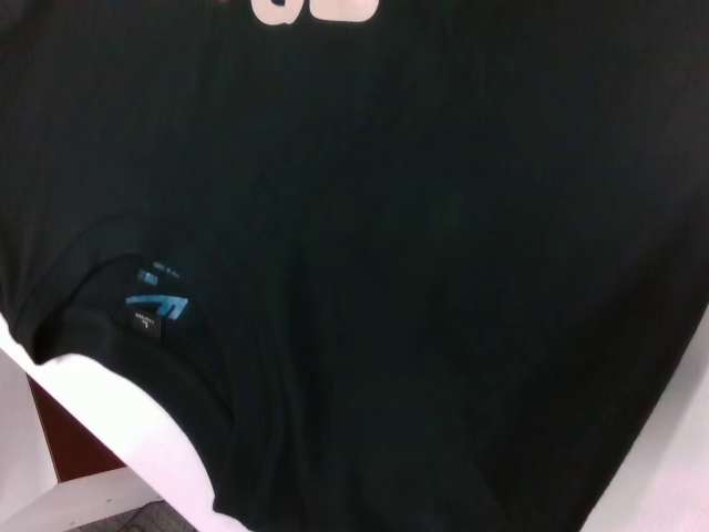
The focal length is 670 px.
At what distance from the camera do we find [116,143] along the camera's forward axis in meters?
0.374

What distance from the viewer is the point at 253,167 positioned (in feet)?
1.052

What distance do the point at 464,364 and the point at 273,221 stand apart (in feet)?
0.374

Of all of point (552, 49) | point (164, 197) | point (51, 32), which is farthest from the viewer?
point (51, 32)

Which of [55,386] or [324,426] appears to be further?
[55,386]

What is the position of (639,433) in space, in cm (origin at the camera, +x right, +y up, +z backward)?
(9.4, -5.6, -22.9)

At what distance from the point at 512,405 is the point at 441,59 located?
5.42 inches

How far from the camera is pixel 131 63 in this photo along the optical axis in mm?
370

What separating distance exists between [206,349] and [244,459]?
58 mm

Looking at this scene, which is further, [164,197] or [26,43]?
[26,43]

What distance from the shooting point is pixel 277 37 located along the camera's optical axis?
0.316 m

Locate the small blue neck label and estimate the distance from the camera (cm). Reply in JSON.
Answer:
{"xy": [156, 305], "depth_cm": 35.5}

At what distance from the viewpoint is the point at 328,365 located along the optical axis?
29.4 centimetres

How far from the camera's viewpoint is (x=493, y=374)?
9.92 inches

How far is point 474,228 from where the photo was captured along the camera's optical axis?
0.259 meters

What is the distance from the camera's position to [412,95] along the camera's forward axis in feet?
0.906

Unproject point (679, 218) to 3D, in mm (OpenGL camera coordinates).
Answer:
(104, 16, -221)

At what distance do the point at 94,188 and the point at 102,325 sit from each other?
7.7cm
